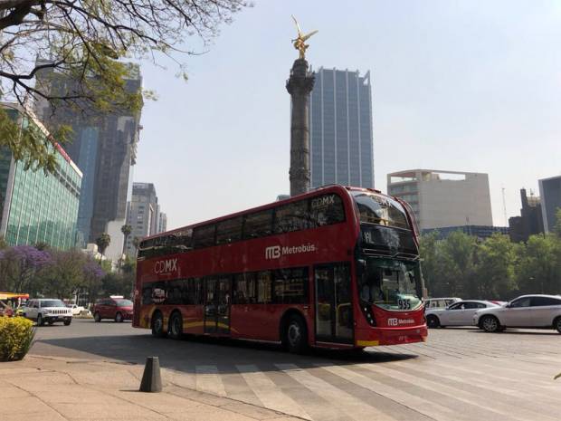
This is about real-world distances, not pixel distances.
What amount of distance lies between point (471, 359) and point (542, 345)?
460 centimetres

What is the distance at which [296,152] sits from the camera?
142 ft

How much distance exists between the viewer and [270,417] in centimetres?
585

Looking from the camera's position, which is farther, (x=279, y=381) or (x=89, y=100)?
(x=89, y=100)

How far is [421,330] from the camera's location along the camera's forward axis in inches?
473

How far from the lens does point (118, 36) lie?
984 cm

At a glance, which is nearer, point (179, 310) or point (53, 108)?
point (53, 108)

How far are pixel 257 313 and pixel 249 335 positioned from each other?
807mm

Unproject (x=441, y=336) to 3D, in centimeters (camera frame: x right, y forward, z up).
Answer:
(661, 1877, -518)

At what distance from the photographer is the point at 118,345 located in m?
15.6

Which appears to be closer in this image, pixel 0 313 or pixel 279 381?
pixel 279 381

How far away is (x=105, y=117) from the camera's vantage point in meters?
11.6

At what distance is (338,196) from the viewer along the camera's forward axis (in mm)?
12133

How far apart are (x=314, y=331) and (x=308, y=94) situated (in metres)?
36.9

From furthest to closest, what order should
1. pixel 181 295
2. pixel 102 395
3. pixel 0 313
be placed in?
pixel 0 313, pixel 181 295, pixel 102 395

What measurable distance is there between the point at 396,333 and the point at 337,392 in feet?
13.8

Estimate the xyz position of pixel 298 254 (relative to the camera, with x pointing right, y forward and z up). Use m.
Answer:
(0.50, 13.02, -1.27)

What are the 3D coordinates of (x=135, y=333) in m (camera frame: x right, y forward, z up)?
(-6.82, 21.39, -5.78)

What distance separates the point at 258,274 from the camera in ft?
47.0

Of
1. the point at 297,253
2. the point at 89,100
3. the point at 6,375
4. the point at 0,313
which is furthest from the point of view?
the point at 0,313

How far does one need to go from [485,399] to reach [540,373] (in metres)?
3.14

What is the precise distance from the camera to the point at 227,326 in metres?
15.4

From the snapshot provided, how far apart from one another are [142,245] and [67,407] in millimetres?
15980
